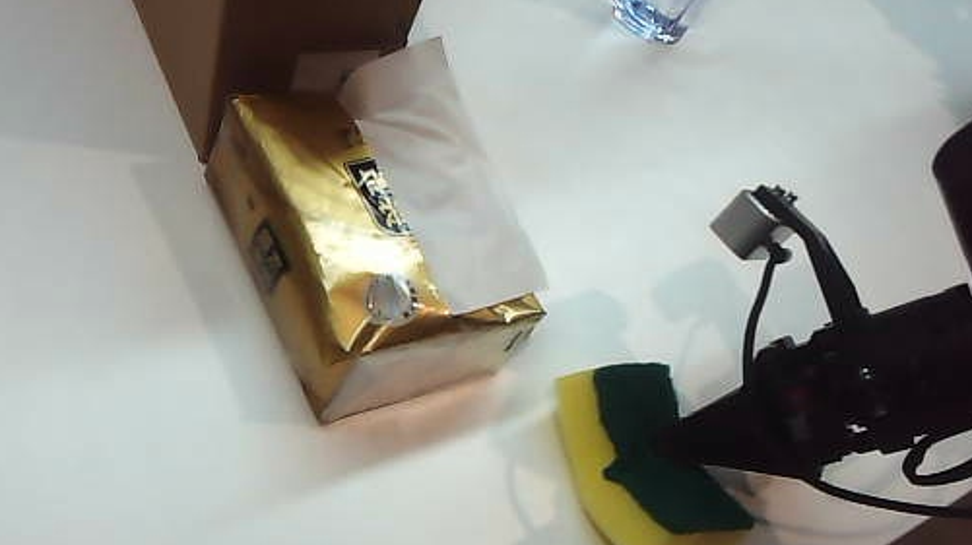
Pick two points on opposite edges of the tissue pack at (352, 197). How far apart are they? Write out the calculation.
Real size ≈ 14.1 cm
Edges: (304, 93), (440, 385)
Size in pixels = √((440 − 304)² + (385 − 93)²) = 322 px
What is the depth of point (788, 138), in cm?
62.9
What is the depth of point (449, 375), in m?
0.403
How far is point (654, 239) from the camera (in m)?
0.524
